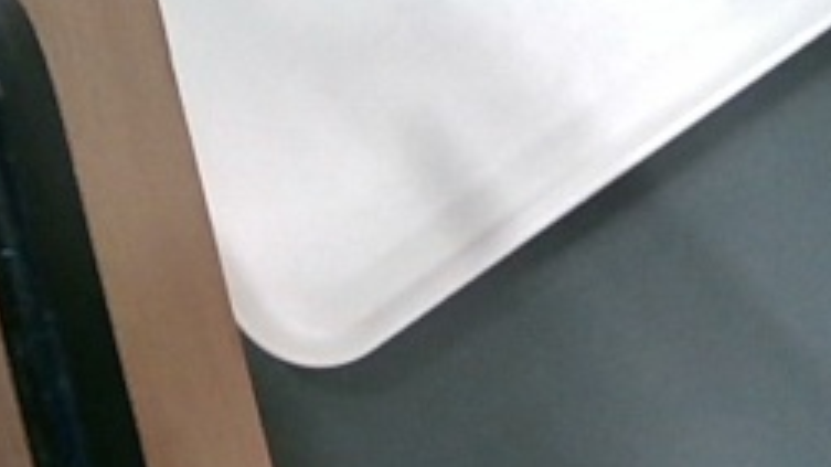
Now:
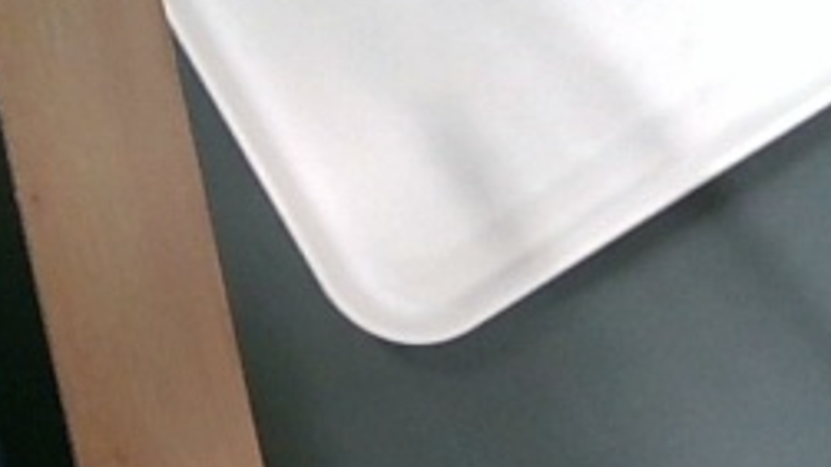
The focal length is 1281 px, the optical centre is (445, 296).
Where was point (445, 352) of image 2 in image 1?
[354, 373]
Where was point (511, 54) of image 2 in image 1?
[406, 91]
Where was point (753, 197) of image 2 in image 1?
[630, 213]
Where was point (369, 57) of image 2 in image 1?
[275, 99]
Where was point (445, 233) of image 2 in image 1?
[352, 259]
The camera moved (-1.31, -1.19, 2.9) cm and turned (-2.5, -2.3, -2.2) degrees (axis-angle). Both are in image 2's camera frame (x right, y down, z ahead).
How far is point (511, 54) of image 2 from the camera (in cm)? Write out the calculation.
Match in image 1: (406, 91)
Lens distortion: small
Without the rotation = (406, 91) rotated by (2.5, 2.3, 2.2) degrees = (466, 33)
Parallax in x = 466 − 511 = -45 px
Pixels from centre = 466 − 445 = 21 px
Depth = (focal length × move right − pixels from centre × move ahead) / parallax = (1281 × (-1.31) − 21 × 2.9) / (-45) = (-1678.11 − 60.9) / (-45) = -1739.01 / (-45) = 38.6 cm
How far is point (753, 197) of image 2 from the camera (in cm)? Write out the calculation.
Match in image 1: (630, 213)
Lens distortion: small
Without the rotation = (630, 213) rotated by (2.5, 2.3, 2.2) degrees = (688, 164)
Parallax in x = 688 − 753 = -65 px
Pixels from centre = 688 − 445 = 243 px
Depth = (focal length × move right − pixels from centre × move ahead) / parallax = (1281 × (-1.31) − 243 × 2.9) / (-65) = (-1678.11 − 704.7) / (-65) = -2382.81 / (-65) = 36.7 cm
